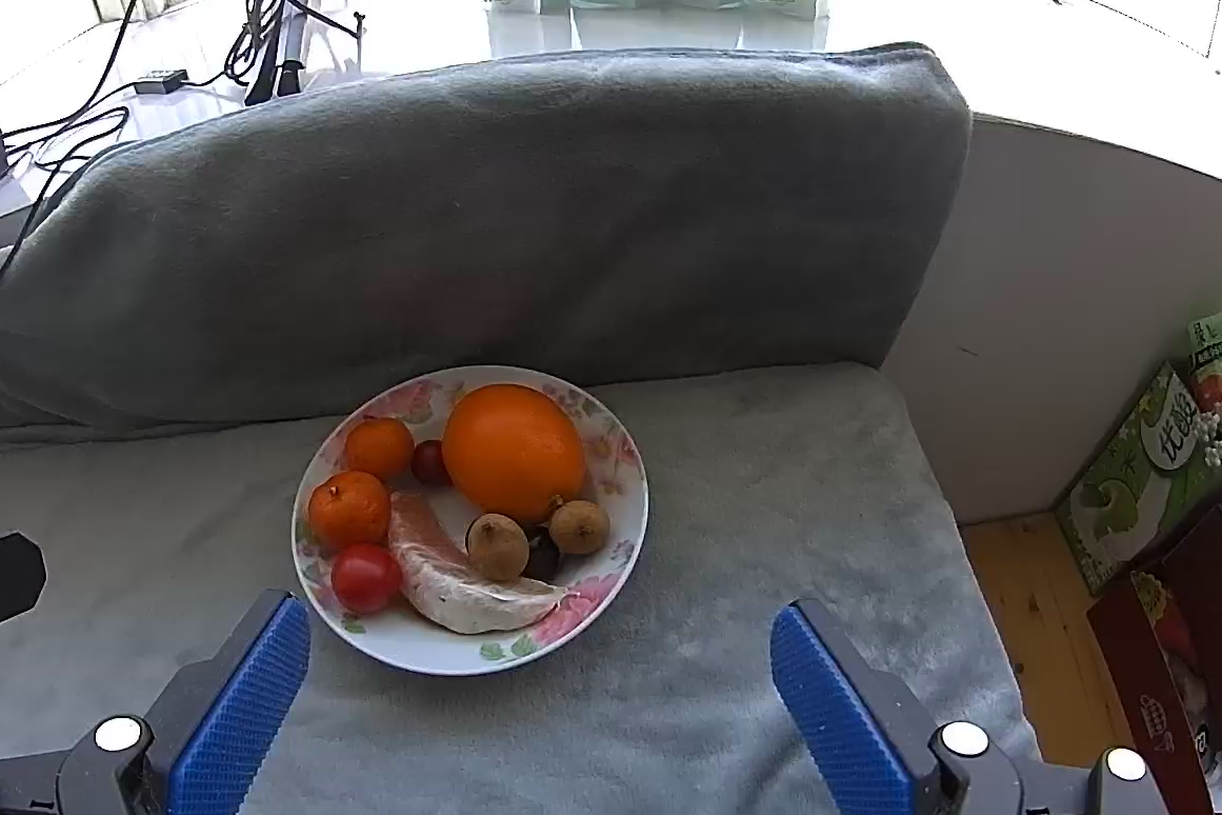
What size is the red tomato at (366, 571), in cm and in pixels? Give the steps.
Real size ≈ 3.2 cm
Endpoints: (366, 543), (366, 613)
Size in pixels = 613 − 543 = 70 px
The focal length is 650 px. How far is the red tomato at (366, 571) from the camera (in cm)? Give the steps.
Distance = focal length × real size / size in pixels = 650 × 3.2 / 70 = 29.7 cm
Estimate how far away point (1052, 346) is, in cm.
39.2
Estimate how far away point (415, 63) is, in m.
0.324
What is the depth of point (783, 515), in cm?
32.3
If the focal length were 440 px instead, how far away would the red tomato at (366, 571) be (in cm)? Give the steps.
Distance = focal length × real size / size in pixels = 440 × 3.2 / 70 = 20.1 cm
